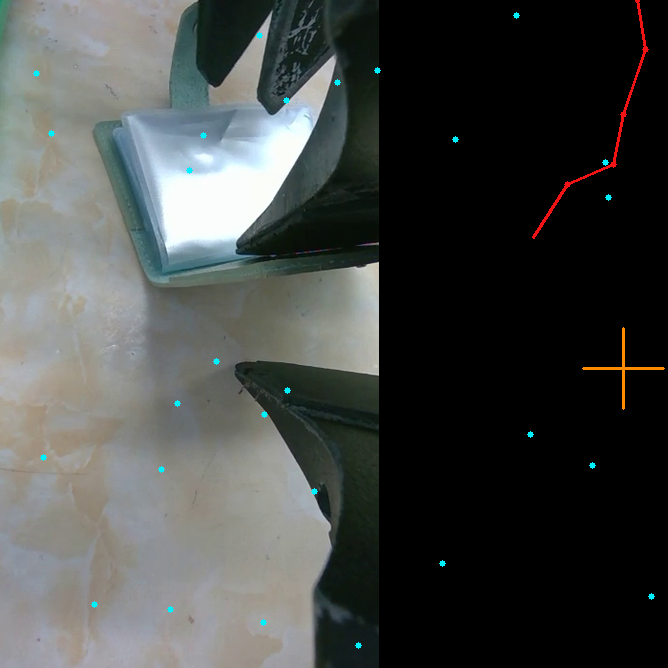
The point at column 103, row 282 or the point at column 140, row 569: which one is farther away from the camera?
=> Looking at the point at column 103, row 282 and the point at column 140, row 569, the one further back is the point at column 103, row 282.
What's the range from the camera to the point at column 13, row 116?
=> The camera's distance to the point at column 13, row 116 comes out to 0.168 m.
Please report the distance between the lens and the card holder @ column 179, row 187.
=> Looking through the camera, the card holder @ column 179, row 187 is about 0.165 m away.
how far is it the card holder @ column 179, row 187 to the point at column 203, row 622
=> The distance separating the card holder @ column 179, row 187 and the point at column 203, row 622 is roughly 0.149 m.
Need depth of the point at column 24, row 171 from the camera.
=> The estimated depth of the point at column 24, row 171 from the camera is 0.159 m.
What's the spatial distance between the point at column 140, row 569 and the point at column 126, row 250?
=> From the point at column 140, row 569 to the point at column 126, row 250 it is 0.107 m.
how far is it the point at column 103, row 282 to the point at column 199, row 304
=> The point at column 199, row 304 lies at a distance from the point at column 103, row 282 of about 0.037 m.
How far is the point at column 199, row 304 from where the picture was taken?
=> The point at column 199, row 304 is at a depth of 0.158 m.
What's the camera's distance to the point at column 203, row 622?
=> The distance from the camera to the point at column 203, row 622 is 0.119 m.
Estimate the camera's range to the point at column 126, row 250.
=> As far as I can tell, the point at column 126, row 250 is 0.158 m from the camera.
